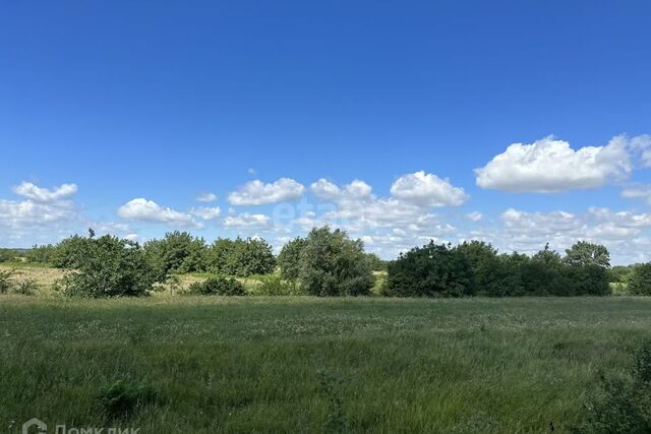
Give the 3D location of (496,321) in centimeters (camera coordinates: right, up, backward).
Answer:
(687, -420, -2031)

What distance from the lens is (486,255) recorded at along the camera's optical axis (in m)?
71.2

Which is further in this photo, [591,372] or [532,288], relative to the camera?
[532,288]

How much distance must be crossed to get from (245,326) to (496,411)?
1050 cm

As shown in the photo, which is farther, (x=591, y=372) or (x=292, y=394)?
(x=591, y=372)

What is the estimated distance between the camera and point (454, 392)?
272 inches

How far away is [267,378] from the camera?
24.6 ft

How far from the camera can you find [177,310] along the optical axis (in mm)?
24172

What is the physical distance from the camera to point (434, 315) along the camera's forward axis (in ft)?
77.5

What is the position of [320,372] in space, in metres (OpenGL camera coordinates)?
(-0.06, -1.87, -6.11)

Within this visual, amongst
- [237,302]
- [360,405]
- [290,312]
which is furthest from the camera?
[237,302]

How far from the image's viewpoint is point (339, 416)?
5113 millimetres

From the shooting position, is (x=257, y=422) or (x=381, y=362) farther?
(x=381, y=362)

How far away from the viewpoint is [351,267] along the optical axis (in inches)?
2251

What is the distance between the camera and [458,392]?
6980 mm

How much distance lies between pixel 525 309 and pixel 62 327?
2563 centimetres

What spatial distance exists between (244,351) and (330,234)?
158 ft

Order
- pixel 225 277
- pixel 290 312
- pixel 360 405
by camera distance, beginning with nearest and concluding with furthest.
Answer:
pixel 360 405, pixel 290 312, pixel 225 277

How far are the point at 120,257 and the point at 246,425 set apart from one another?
129 ft

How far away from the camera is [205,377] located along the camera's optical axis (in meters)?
7.69

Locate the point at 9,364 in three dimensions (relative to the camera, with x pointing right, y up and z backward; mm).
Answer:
(-4336, -2025, -6957)

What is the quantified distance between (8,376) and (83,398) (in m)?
1.32

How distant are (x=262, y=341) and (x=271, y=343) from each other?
0.84m
